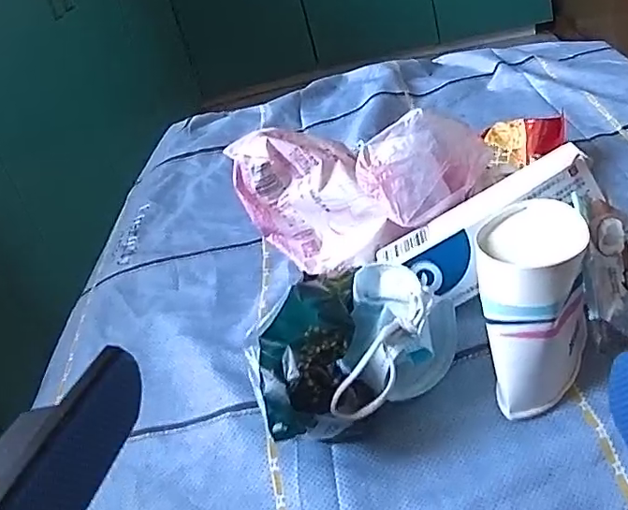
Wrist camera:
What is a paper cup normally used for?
It is used for holding a drink.
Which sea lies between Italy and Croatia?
The Adriatic Sea
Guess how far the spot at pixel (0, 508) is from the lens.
7.0 cm
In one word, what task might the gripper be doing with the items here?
Tidying
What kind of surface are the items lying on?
A blue fabric sheet
